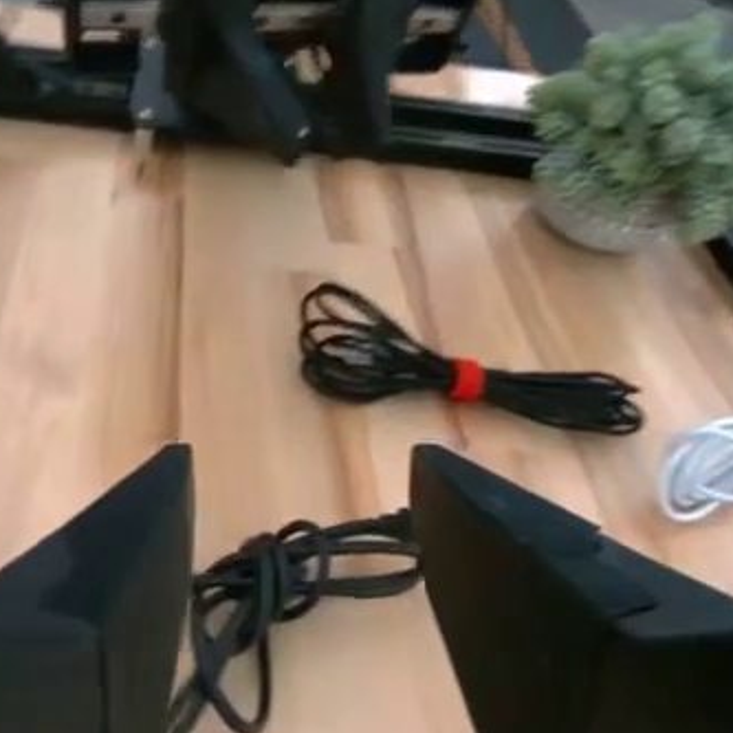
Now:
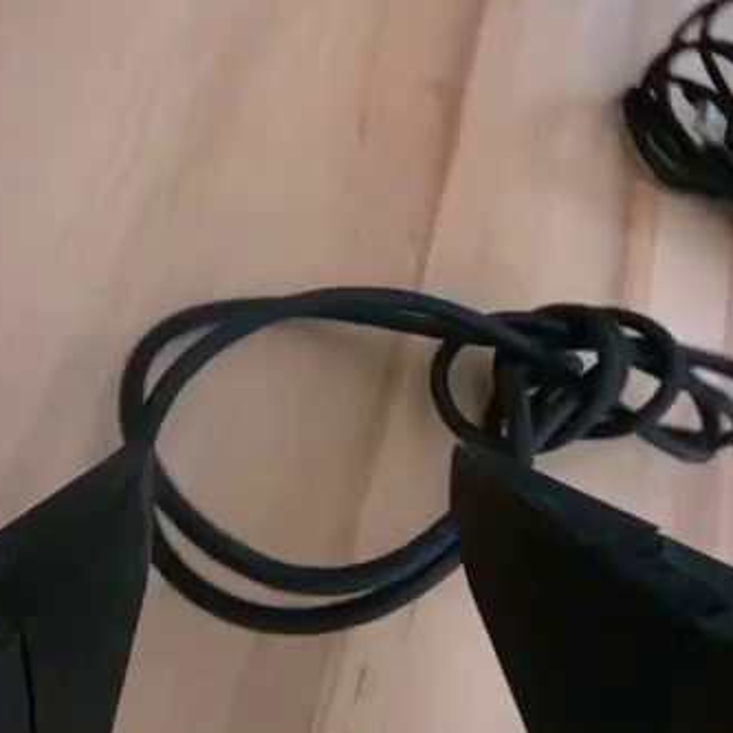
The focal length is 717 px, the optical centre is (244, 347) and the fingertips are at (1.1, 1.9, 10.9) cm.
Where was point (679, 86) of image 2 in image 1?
[327, 344]
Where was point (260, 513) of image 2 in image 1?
out of view
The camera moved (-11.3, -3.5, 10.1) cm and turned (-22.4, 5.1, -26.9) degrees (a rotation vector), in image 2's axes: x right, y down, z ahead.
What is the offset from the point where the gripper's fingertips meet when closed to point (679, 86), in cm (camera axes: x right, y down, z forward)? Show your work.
In image 1: (327, 344)
Lens distortion: small
With the camera's turn undone = (327, 344) rotated by (22.4, -5.1, 26.9) degrees = (328, 87)
Disparity in x = 328 - 679 = -351 px
Pixels from centre = 328 - 244 = 84 px
Depth = (focal length * move right - pixels from centre * move ahead) / disparity = (717 * (-11.3) - 84 * 10.1) / (-351) = (-8102.1 - 848.4) / (-351) = -8950.5 / (-351) = 25.5 cm
Right of the camera ~ 15.7 cm
Down from the camera ~ -9.4 cm
Offset = (right, down, depth) - fingertips = (15.7, -9.4, 25.5) - (1.1, 1.9, 10.9) = (14.6, -11.3, 14.6) cm
Between the fingers? no
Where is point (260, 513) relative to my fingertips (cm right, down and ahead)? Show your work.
In image 1: out of view, so can't triangulate
Depth ~ 16.2 cm
Right of the camera = (x - centre x) * depth / focal length = (260 - 244) * 16.2 / 717 = 0.4 cm
Down from the camera = (y - centre y) * depth / focal length = (513 - 347) * 16.2 / 717 = 3.8 cm
Offset = (right, down, depth) - fingertips = (0.4, 3.8, 16.2) - (1.1, 1.9, 10.9) = (-0.7, 1.9, 5.3) cm
Between the fingers? no
